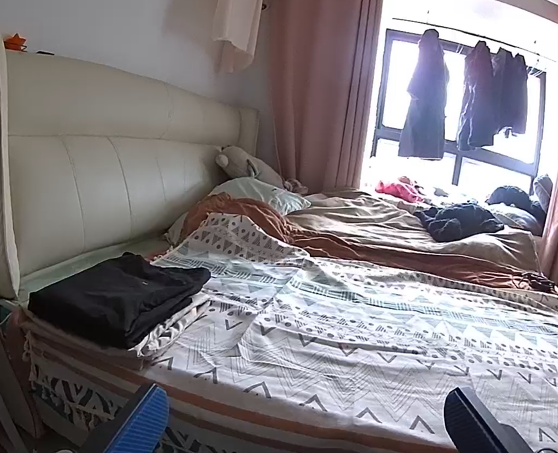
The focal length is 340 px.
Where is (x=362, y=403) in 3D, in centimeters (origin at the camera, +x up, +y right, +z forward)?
(-25.1, 11.8, 42.1)

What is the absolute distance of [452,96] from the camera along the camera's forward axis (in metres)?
2.32

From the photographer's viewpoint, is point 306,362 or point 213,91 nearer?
point 306,362

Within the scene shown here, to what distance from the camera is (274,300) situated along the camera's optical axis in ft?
2.52

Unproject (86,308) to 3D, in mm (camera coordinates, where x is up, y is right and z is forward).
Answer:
(-117, -317, 472)

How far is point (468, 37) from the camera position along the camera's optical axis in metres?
2.06

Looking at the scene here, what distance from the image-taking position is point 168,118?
4.308 ft

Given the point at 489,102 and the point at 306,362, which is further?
the point at 489,102

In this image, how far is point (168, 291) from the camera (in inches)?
22.92

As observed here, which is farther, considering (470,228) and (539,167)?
(539,167)

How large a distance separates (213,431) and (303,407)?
0.14 m

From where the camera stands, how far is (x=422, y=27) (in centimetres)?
222.7

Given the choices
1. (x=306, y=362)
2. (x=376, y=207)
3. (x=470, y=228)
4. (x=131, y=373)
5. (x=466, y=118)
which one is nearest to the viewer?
(x=131, y=373)

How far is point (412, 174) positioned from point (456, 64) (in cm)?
104.7

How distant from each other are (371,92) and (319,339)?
1.64 m

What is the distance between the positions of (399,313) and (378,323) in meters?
0.11

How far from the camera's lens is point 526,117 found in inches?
69.82

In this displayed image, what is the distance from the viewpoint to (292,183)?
1.95 m

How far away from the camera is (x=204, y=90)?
1.72 m

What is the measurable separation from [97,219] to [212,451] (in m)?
0.78

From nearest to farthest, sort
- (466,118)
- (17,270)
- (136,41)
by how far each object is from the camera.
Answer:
(17,270)
(136,41)
(466,118)

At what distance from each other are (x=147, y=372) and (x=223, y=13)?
5.045ft

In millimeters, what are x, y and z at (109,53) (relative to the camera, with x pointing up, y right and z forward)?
(686, -638, 1041)
